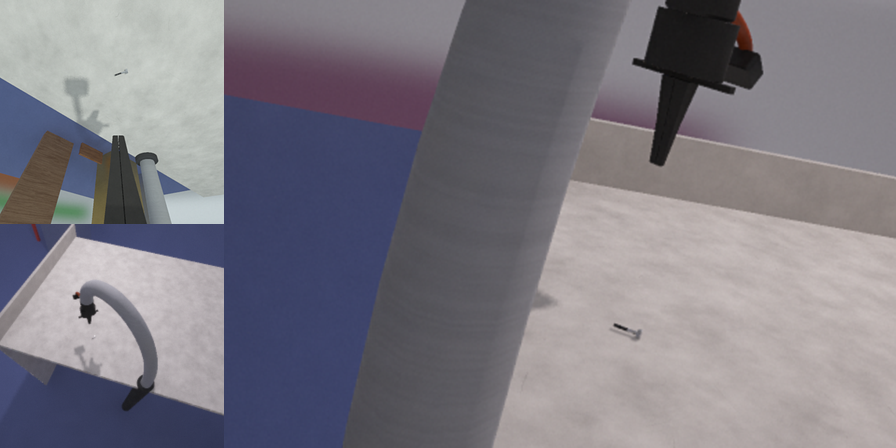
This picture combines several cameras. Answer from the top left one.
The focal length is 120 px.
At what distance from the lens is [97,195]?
1.86 m

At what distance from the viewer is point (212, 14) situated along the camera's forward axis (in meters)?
0.20

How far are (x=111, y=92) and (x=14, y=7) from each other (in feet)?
0.75

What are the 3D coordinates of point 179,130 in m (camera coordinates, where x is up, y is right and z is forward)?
(-0.058, 0.213, 0.382)

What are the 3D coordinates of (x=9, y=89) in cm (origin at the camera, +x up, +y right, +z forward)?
(27.5, -124.9, 133.0)

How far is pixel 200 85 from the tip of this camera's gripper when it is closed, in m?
0.26

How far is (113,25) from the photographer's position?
0.658ft

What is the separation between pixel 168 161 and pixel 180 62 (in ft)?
1.42

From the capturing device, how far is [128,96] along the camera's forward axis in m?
0.30

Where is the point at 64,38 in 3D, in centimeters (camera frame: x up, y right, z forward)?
(13.7, -8.9, 21.0)

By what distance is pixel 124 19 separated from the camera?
19.6 centimetres

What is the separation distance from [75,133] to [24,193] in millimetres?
930

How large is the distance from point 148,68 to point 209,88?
0.513ft

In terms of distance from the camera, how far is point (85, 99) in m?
0.30

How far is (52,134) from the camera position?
185.3cm

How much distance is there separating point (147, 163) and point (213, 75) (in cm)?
34.5

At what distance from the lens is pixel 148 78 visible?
10.44 inches

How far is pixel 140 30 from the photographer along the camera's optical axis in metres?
0.21

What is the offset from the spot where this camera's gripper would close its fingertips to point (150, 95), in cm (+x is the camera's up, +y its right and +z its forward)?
(6.9, 8.9, 16.3)

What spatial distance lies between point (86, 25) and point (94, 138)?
1898mm
